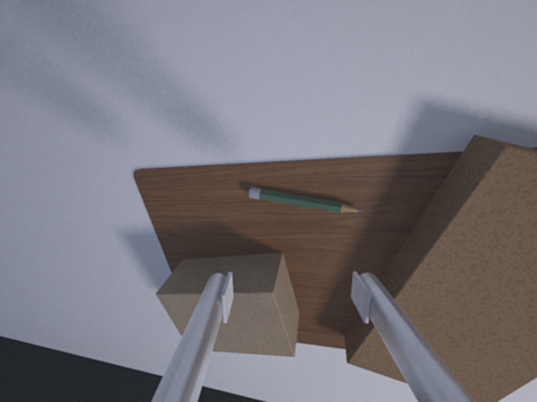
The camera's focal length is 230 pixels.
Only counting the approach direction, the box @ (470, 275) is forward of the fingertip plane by four centimetres.
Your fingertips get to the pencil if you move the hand one centimetre to the right, three centimetres up and seven centimetres forward.
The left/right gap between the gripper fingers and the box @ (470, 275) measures thirteen centimetres to the right.
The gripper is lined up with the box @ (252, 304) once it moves three centimetres to the left and six centimetres down.
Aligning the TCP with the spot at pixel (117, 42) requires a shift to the left.
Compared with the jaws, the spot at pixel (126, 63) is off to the left.
